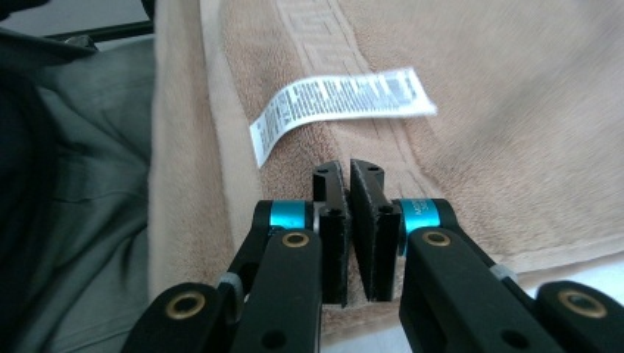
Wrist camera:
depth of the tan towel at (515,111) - 200 millimetres
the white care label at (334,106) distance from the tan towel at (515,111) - 117 millimetres
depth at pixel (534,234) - 160 millimetres
